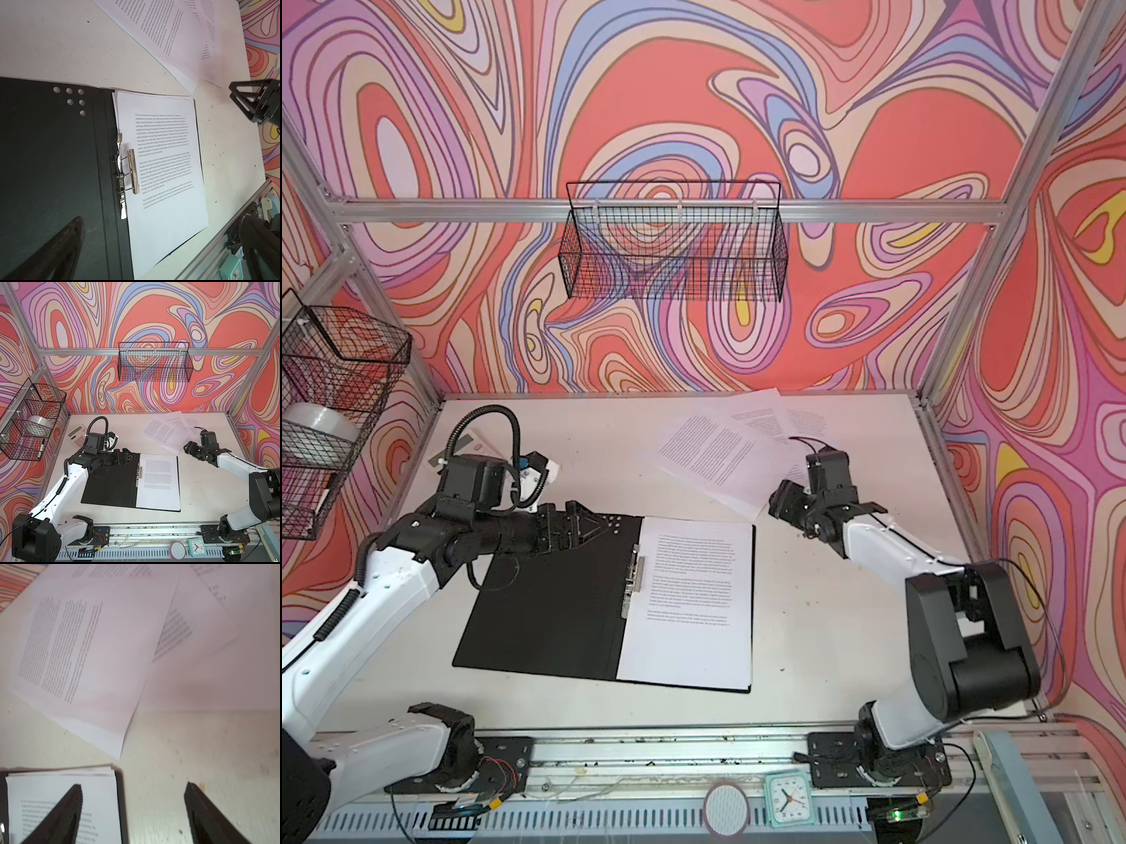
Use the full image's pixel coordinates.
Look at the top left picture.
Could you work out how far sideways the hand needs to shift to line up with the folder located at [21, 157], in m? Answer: Left 0.166 m
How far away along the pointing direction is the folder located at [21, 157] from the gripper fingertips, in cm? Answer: 9.9 cm
